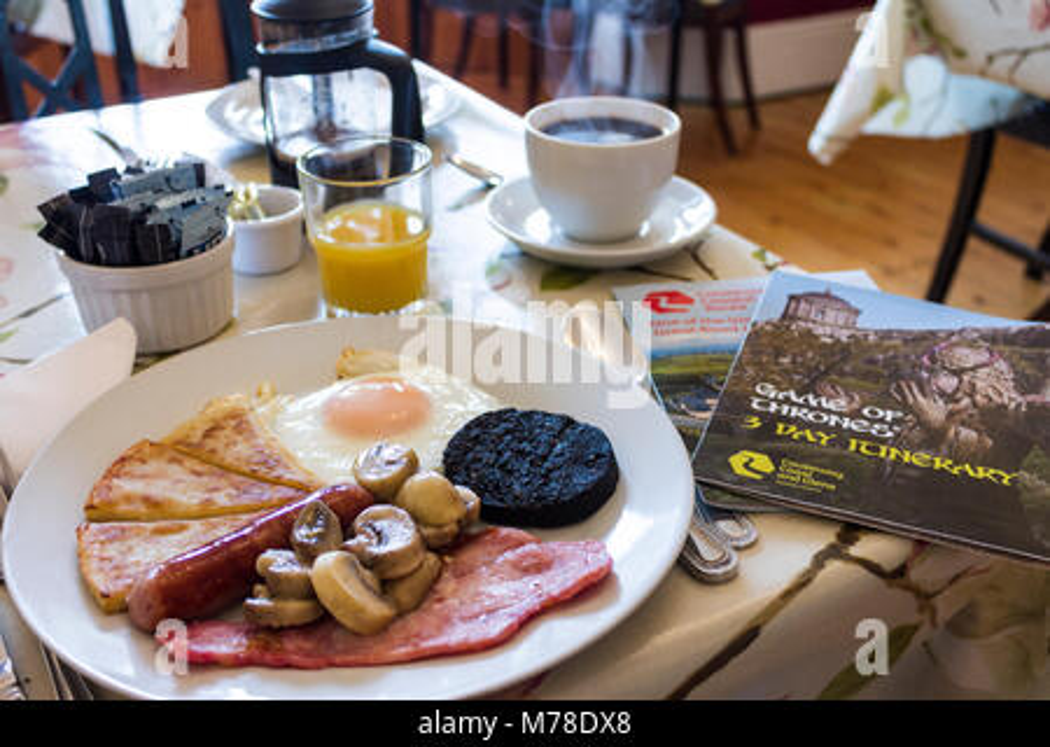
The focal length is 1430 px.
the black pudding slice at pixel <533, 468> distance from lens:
59 cm
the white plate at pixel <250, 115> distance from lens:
95 cm
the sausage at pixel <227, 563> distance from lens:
53 cm
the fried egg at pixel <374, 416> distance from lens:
63 cm
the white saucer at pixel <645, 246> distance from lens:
79 cm
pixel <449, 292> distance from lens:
77 cm
